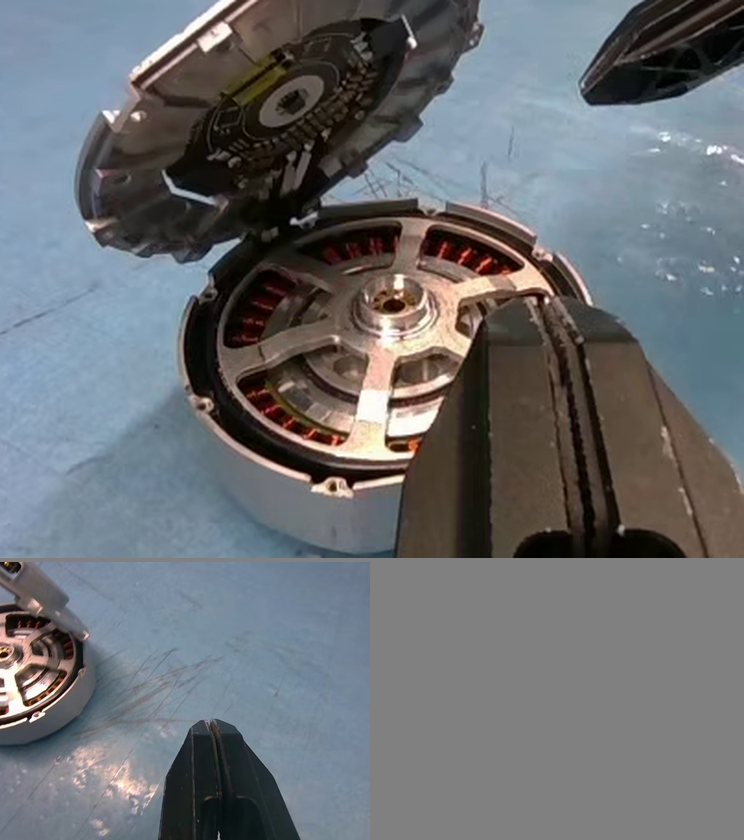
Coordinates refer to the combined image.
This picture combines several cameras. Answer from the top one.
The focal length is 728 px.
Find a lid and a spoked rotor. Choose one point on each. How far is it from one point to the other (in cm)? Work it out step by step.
Lid: at (288, 93), depth ≈ 15.1 cm
Spoked rotor: at (384, 339), depth ≈ 16.6 cm
Offset across the image ≈ 5.6 cm
Depth offset = 16.6 - 15.1 = 1.5 cm
Total distance = √(offset across the image² + depth offset²) = √(5.6² + 1.5²) = 5.8 cm
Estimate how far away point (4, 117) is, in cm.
29.4
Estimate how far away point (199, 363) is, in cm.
16.1
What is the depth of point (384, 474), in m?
0.144
